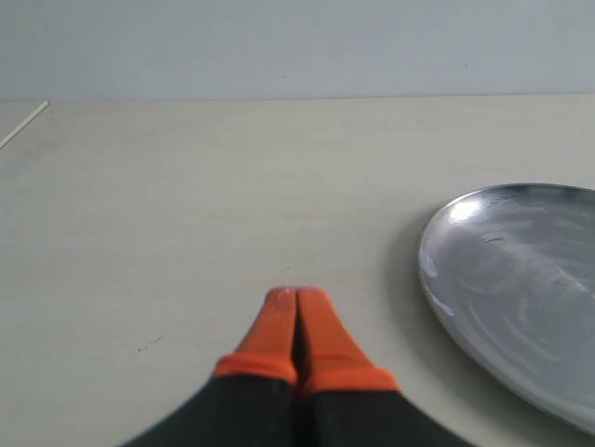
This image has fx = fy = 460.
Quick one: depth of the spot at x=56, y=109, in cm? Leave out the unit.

66.1

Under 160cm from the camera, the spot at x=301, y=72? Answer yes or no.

Yes.

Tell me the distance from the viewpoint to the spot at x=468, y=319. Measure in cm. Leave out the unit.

33.0

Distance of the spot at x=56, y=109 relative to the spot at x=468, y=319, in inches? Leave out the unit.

24.1

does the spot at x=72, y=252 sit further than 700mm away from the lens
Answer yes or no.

No.

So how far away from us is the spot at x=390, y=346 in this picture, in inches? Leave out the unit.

12.5

